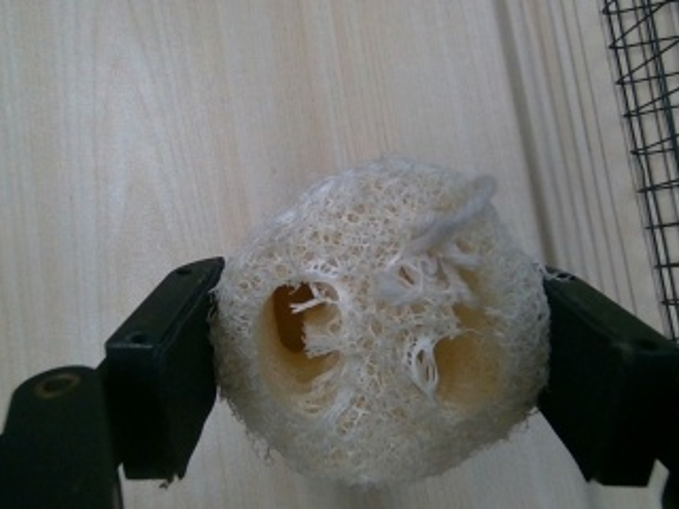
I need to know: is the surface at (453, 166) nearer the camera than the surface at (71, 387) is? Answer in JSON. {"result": false}
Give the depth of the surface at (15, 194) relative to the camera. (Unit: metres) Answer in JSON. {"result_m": 0.155}
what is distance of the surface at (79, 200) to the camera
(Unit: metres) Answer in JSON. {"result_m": 0.156}
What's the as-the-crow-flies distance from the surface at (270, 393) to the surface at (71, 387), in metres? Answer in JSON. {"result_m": 0.030}
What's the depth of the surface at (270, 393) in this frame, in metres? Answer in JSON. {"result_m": 0.077}
